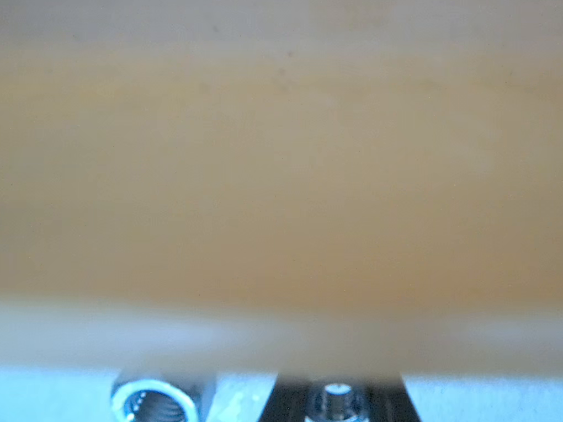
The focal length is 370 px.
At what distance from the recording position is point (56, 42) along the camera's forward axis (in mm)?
89

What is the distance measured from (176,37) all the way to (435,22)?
0.185ft

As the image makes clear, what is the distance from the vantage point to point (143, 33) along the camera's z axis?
3.33 inches

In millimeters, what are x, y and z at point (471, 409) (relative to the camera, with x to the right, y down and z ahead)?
(58, 56, 111)

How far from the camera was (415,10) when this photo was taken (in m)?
0.071

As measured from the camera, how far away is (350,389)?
0.089 metres

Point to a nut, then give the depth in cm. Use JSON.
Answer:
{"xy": [335, 408], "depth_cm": 8.9}

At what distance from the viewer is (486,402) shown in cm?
10.9

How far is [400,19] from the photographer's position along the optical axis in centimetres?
7.2

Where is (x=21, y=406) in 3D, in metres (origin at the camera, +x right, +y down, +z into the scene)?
(-0.080, 0.057, 0.138)

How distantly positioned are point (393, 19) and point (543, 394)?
0.354 ft

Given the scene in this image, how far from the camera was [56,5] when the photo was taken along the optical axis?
8.5cm

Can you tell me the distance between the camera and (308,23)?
0.076m
